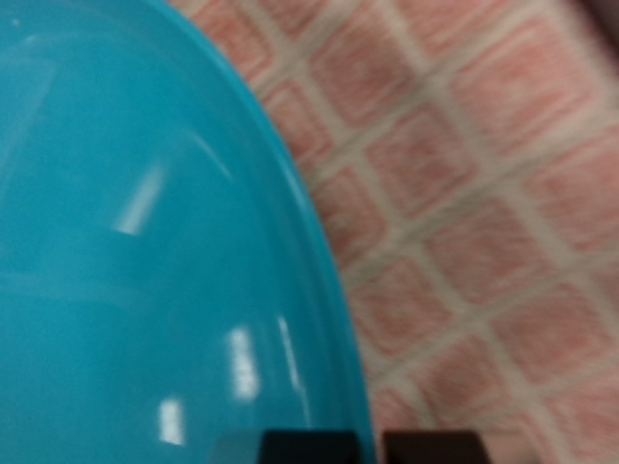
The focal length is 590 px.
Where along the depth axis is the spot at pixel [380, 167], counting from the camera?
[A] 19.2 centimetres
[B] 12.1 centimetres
[B]
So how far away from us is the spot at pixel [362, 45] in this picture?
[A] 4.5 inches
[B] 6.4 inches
[A]
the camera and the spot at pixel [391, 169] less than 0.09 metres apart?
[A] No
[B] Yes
[A]
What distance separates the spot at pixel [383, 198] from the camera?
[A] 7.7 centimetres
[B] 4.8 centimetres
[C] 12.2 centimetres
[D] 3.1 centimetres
[C]
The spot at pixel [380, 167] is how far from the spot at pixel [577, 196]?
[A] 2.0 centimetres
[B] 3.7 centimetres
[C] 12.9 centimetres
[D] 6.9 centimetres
[B]
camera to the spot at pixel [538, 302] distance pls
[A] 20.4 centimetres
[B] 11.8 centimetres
[B]
